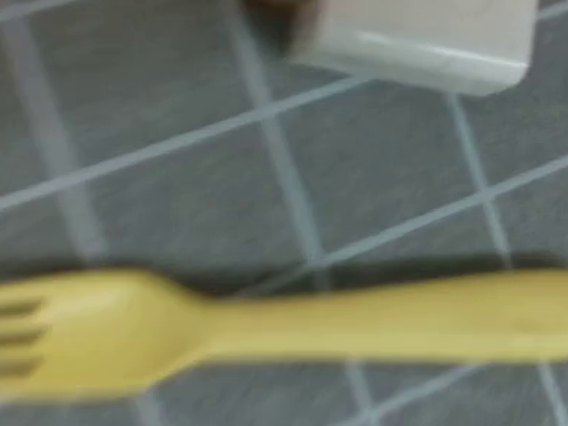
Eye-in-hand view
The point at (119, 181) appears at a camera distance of 223 mm.
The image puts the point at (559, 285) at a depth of 242 mm.
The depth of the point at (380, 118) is 241 mm.
